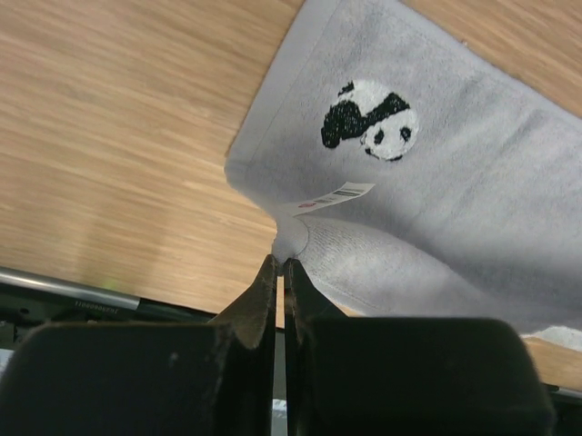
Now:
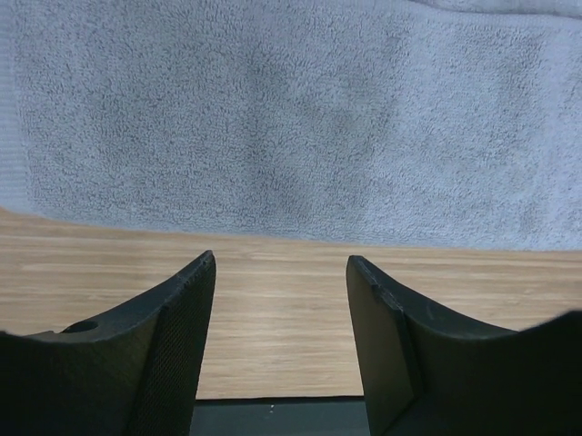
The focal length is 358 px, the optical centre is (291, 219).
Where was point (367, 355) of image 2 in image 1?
on the gripper
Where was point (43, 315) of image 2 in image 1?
[176, 224]
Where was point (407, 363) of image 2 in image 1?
on the gripper
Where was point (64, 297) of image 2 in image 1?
[201, 214]
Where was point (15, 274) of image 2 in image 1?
[175, 186]
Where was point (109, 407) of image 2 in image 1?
on the gripper
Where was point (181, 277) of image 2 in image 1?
on the gripper
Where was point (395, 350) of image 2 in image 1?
on the gripper
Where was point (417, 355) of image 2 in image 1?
on the gripper
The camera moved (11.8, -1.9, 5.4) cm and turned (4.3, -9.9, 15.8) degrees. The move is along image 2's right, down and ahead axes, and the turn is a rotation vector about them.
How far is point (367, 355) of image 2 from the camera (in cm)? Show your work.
In image 1: it moves with the camera, so can't triangulate
Estimated depth: about 11.4 cm
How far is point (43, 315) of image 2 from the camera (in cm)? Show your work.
In image 1: (176, 224)
Lens distortion: small
Without the rotation = (176, 224) rotated by (-4.3, 9.9, -15.8) degrees = (249, 272)
Shift in x = 249 - 43 = 206 px
Pixels from centre = 249 - 291 = -42 px
Depth = (focal length * move right - pixels from centre * move ahead) / shift = (358 * 11.8 - (-42) * 5.4) / 206 = (4224.4 - (-226.8)) / 206 = 4451.2 / 206 = 21.6 cm
